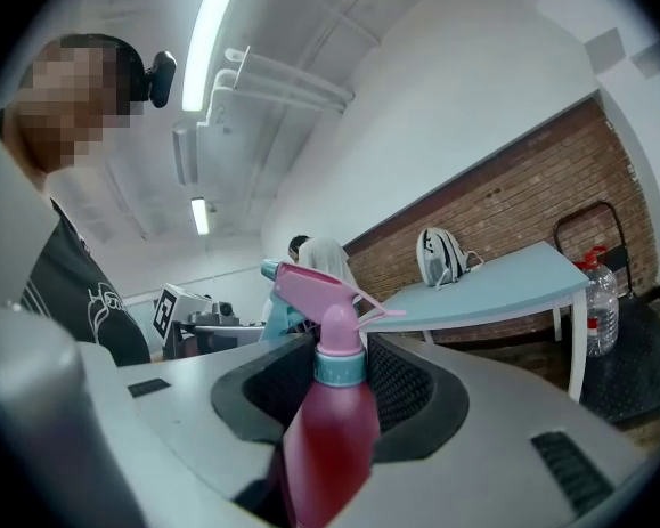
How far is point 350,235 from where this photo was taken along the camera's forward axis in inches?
76.72

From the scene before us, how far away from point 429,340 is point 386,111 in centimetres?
223.1

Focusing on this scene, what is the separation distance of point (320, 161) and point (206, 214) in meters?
2.304

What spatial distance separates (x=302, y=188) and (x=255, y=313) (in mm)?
3199

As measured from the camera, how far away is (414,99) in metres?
0.966

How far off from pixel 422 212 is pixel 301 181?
190.3cm

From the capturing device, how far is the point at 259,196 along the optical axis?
3235 mm

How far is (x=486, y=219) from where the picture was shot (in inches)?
37.59

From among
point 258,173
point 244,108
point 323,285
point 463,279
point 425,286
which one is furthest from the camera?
point 258,173

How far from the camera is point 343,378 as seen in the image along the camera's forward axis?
0.095 m

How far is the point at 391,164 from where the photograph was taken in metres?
1.323

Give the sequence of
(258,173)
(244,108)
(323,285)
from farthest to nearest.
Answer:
(258,173) → (244,108) → (323,285)

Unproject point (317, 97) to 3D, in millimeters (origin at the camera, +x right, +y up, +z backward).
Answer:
(-163, 1722, -1341)

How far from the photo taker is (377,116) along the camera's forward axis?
50.05 inches

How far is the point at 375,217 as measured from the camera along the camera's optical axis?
1.611m

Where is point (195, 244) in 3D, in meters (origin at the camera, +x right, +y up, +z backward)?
(-3.369, 0.435, -3.731)

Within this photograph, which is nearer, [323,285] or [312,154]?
[323,285]

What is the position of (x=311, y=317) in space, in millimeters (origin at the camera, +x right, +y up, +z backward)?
(-11, -33, -105)

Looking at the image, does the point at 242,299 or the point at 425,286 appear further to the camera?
the point at 242,299

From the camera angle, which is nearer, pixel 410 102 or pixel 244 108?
pixel 410 102

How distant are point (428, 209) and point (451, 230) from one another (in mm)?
279

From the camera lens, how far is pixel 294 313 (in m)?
0.109

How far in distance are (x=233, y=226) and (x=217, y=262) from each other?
0.989 m
